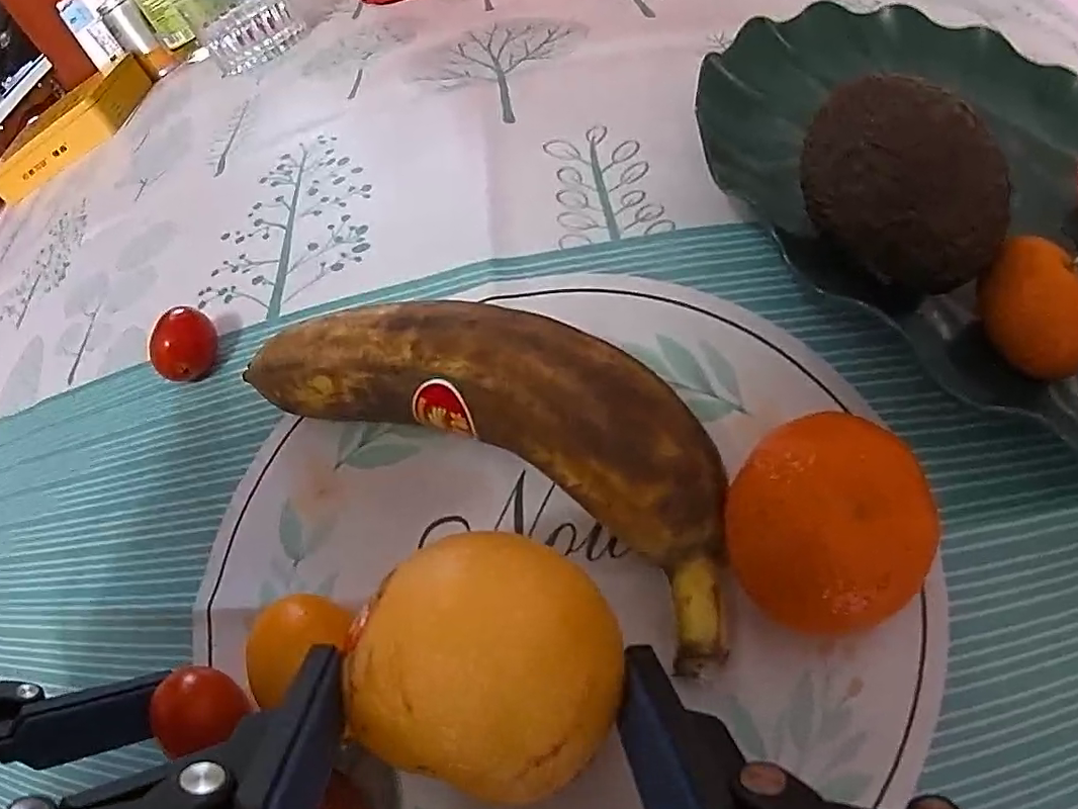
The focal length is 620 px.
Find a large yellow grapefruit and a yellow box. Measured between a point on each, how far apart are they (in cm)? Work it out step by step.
Large yellow grapefruit: at (486, 660), depth ≈ 9.6 cm
Yellow box: at (87, 113), depth ≈ 38.9 cm
Gap in the image plane ≈ 50.8 cm
Depth gap = 38.9 - 9.6 = 29.3 cm
Distance = sqrt(gap in the image plane^2 + depth gap^2) = sqrt(50.8^2 + 29.3^2) = 58.6 cm
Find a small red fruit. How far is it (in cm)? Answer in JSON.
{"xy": [183, 346], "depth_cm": 20.1}
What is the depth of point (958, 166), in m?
0.097
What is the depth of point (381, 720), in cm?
10.0
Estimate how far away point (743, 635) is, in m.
0.129
